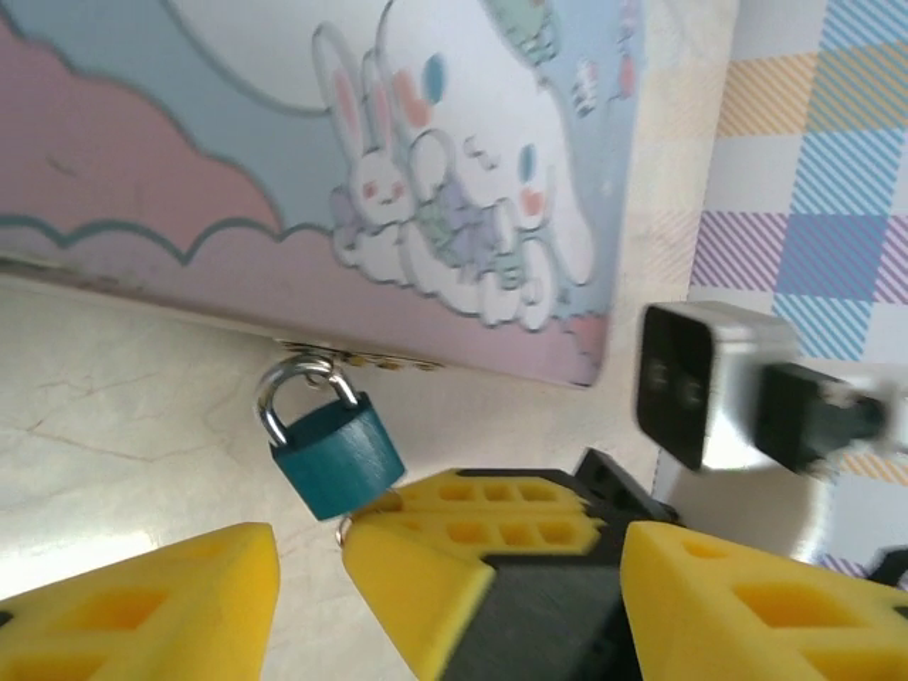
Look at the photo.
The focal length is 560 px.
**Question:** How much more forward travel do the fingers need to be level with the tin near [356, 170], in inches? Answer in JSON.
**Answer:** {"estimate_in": 1.1}

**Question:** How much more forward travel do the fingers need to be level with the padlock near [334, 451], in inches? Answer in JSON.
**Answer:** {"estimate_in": 1.2}

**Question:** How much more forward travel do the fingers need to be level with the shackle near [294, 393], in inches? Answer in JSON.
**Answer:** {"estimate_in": 3.6}

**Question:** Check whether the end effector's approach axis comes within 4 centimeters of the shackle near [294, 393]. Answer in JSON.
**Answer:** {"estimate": false}

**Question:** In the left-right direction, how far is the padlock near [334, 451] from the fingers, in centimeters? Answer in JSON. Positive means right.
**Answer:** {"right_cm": -2.5}

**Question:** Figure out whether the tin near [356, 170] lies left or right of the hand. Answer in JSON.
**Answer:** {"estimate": "left"}

